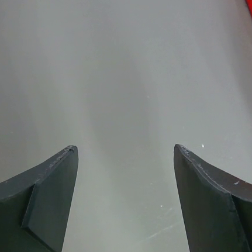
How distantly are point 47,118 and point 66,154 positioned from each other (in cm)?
28.4

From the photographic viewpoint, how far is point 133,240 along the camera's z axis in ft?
1.312

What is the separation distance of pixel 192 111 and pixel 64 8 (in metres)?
0.334

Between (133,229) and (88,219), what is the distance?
3.23 inches

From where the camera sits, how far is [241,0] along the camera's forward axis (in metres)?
0.620

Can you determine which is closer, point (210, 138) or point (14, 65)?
point (14, 65)

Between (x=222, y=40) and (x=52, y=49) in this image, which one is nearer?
(x=52, y=49)

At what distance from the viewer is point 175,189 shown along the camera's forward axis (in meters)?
0.445

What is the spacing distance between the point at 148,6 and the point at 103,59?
0.181 m

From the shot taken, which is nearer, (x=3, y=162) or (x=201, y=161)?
(x=201, y=161)

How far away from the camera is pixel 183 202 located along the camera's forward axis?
0.123 m

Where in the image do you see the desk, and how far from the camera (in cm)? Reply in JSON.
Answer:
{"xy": [126, 68], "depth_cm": 45.8}

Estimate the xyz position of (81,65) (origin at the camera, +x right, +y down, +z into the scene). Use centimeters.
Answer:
(-8.3, -11.3, 42.6)

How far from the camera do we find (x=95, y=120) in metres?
0.415

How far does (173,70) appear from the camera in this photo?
0.496m

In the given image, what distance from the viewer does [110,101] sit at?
43.3 centimetres

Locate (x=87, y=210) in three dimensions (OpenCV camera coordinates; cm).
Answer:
(-6.5, 14.2, 38.2)

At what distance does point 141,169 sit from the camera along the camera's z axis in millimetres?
429
